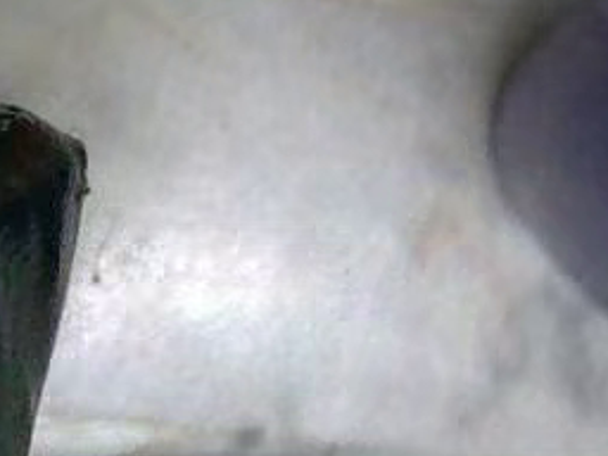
Prompt: Find the depth of the surface at (497, 326).
Response: about 66.8 cm

Prompt: How much more remote from the camera is the surface at (469, 176) than the surface at (22, 184)?
Response: about 56.7 cm

Prompt: Give me the depth of the surface at (286, 124).
Response: about 62.3 cm

Prompt: What is the direct line distance between the surface at (497, 326) and the surface at (286, 124)?
Response: about 20.1 cm

Prompt: If you measured straight from the surface at (469, 176) to the surface at (22, 184) with a ruler, what would you get?
Response: about 58.3 cm

Prompt: The surface at (67, 110) is less than 100 cm from camera, true? Answer yes or no.
Response: yes

Prompt: What depth does the camera see the surface at (533, 267) at?
Response: about 66.3 cm

